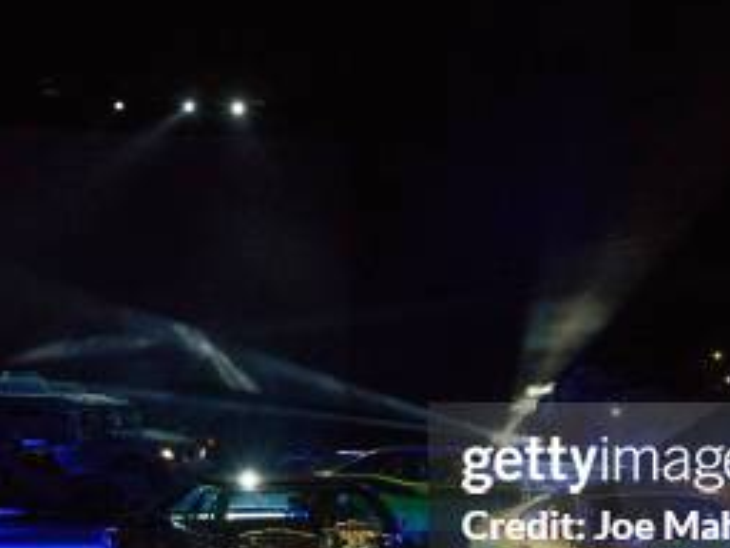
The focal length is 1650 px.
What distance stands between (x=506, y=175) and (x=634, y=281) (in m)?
3.26

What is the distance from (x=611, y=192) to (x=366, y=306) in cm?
728

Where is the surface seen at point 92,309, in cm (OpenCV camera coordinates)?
(-550, 72, 3298)

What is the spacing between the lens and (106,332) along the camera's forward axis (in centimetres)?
3309

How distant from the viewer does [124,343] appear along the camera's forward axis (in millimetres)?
33229

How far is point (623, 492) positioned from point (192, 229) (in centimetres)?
2135

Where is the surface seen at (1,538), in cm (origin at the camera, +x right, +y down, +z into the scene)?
(-544, 395, 2433)

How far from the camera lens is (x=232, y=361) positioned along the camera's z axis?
3435cm

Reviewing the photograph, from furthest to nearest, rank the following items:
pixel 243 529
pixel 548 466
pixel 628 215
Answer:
pixel 628 215 > pixel 548 466 > pixel 243 529

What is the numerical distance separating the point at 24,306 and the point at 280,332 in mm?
5451

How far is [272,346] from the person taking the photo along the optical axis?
34.6 metres

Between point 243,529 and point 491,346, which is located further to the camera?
point 491,346

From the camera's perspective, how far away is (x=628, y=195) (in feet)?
95.5

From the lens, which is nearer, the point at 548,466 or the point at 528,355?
the point at 548,466

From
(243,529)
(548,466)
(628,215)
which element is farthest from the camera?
(628,215)

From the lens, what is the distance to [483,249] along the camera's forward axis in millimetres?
31688

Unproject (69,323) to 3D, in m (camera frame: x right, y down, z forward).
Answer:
(-5.95, 1.01, 32.92)

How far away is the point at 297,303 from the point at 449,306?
351cm

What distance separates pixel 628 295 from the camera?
31.4 metres

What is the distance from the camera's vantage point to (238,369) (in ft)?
113

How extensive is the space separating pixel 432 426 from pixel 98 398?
24.4 ft

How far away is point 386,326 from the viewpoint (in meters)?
34.4

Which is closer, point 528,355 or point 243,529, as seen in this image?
point 243,529
